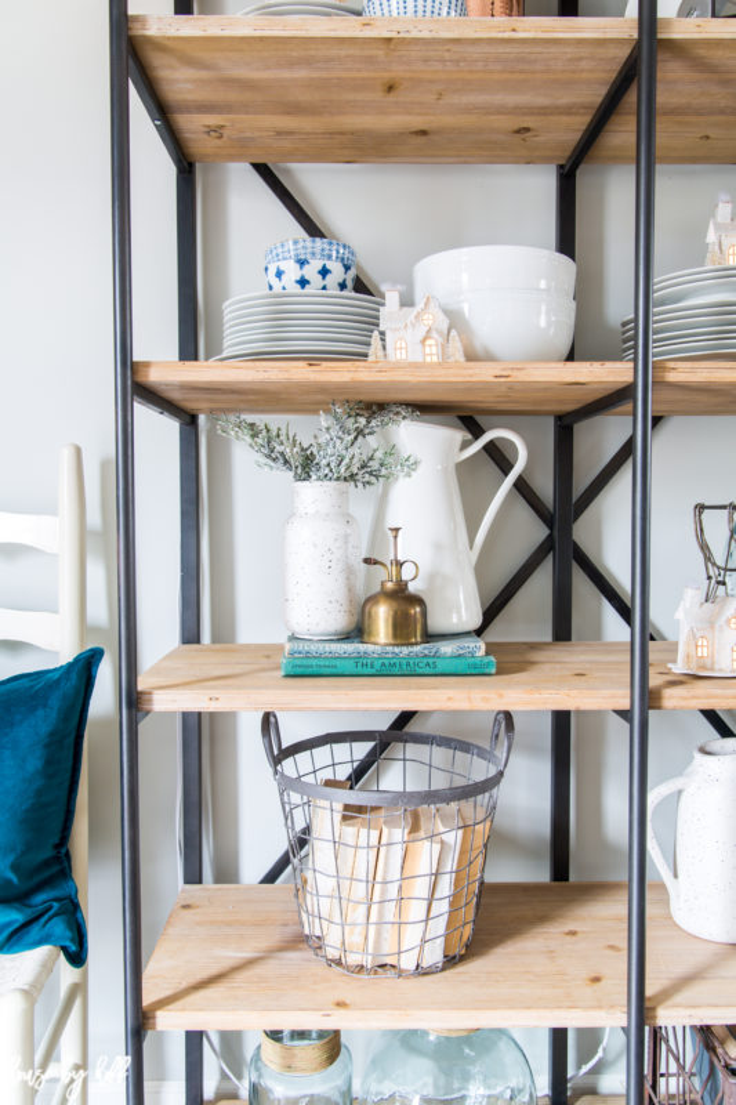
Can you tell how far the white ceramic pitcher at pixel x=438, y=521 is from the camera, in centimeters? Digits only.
153.1

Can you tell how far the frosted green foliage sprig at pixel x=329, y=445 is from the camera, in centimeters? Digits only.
149.8

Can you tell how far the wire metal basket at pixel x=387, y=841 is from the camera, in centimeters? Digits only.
141.7

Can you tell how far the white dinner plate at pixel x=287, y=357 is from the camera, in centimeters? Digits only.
144.6

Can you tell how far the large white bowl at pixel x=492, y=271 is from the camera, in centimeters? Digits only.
144.3

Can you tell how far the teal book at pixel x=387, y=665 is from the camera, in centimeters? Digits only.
143.7

